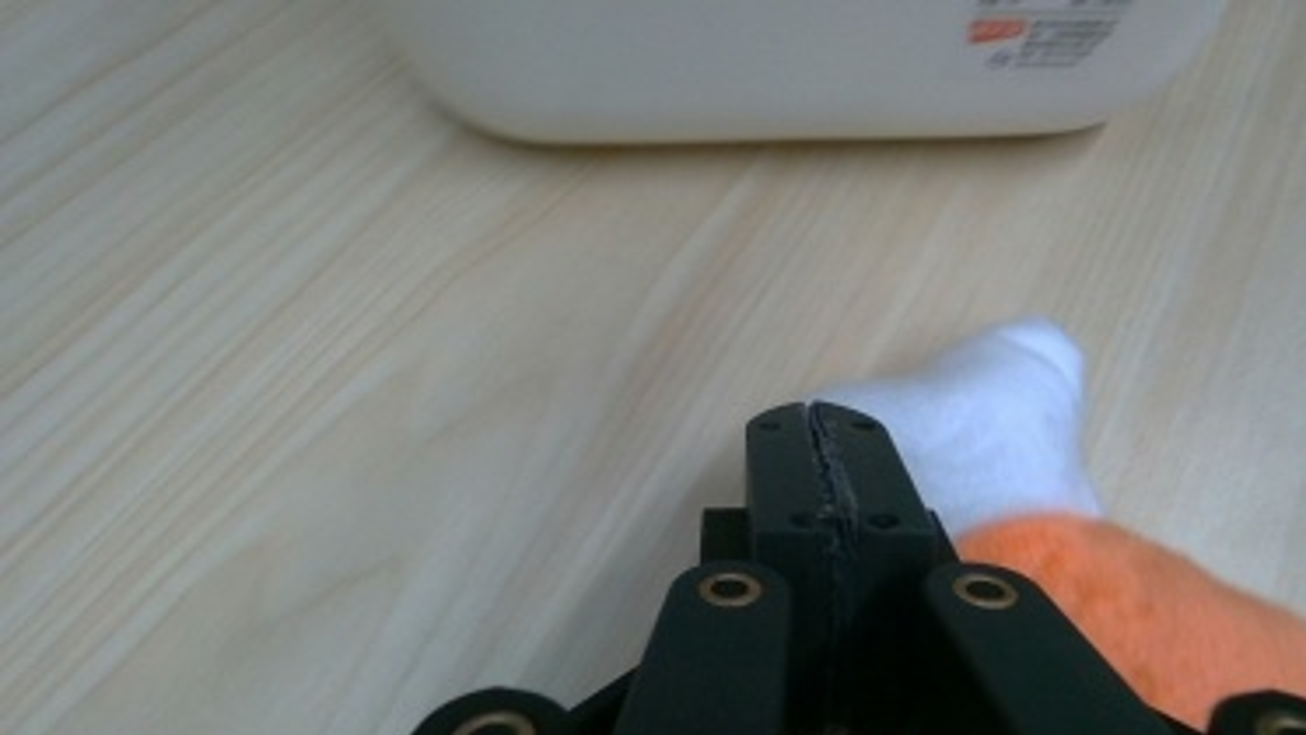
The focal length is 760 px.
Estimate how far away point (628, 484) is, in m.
0.134
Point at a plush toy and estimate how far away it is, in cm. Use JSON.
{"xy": [1122, 593], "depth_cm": 9.3}
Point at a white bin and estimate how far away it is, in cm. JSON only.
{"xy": [786, 68], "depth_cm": 14.0}
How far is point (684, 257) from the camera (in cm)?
15.5
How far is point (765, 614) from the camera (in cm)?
6.8
